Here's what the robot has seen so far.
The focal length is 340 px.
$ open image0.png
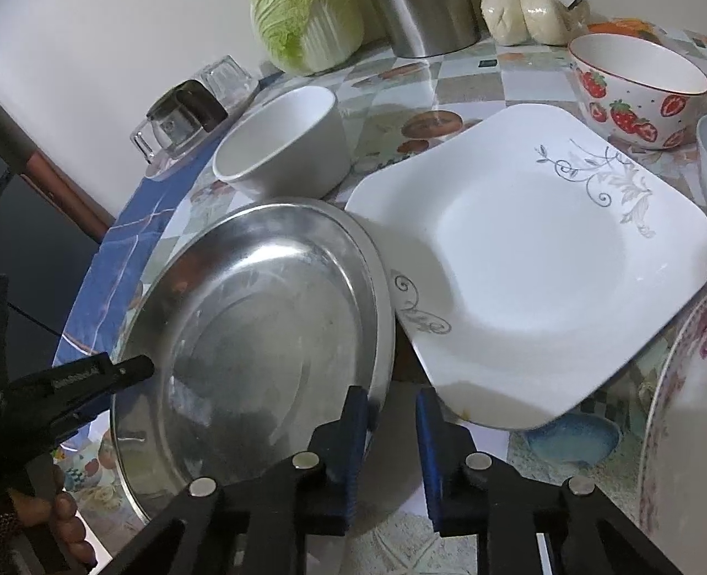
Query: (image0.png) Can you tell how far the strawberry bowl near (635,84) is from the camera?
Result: 0.120 meters.
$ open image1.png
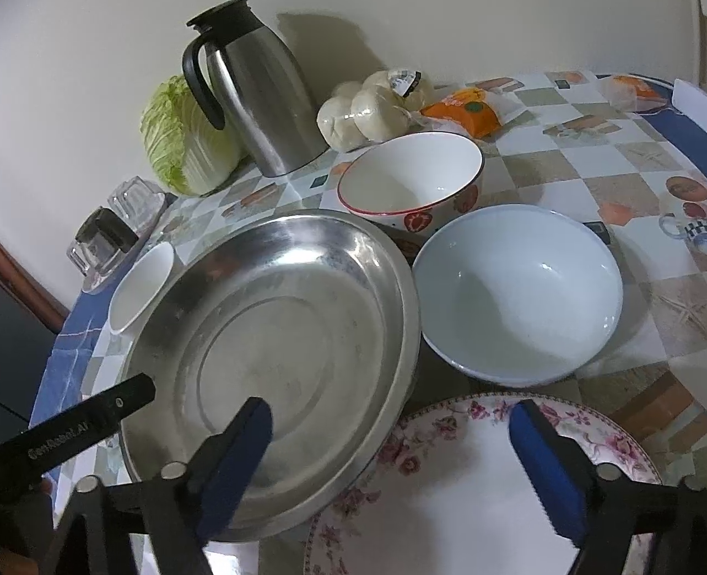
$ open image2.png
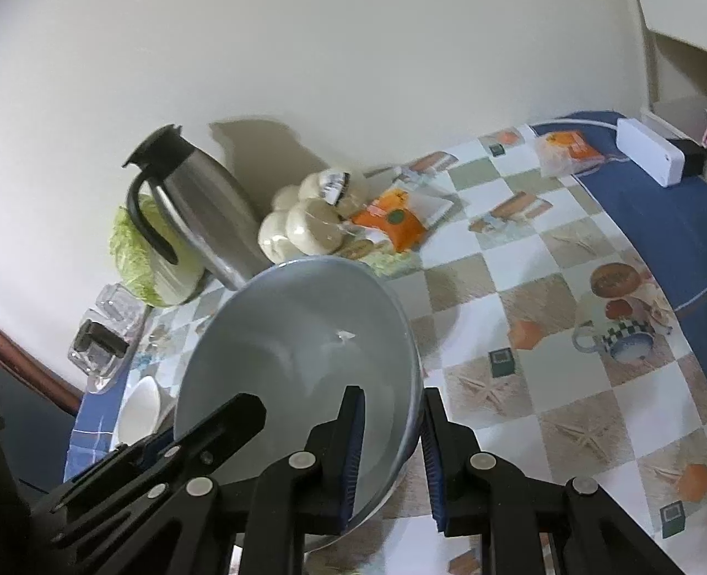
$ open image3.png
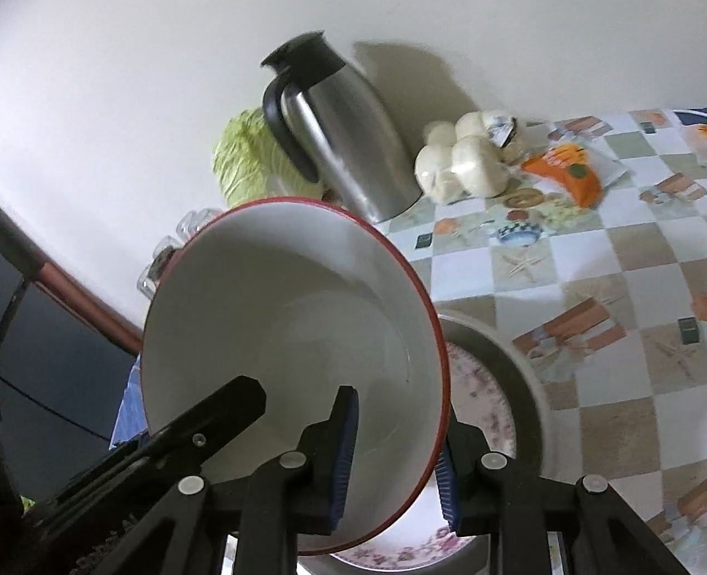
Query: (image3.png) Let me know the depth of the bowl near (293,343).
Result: 0.154 meters.
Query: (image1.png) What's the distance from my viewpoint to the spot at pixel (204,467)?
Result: 0.072 meters.
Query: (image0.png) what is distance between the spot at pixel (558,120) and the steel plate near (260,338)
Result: 0.239 meters.
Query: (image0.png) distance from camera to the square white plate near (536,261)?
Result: 0.155 meters.
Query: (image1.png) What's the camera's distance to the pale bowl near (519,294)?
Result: 0.193 meters.
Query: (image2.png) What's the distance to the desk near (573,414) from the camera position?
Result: 0.200 meters.
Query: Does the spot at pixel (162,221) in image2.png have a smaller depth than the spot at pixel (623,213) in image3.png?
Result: Nope.
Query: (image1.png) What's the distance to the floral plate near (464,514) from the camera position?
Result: 0.136 meters.
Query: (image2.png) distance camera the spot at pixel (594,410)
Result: 0.192 meters.
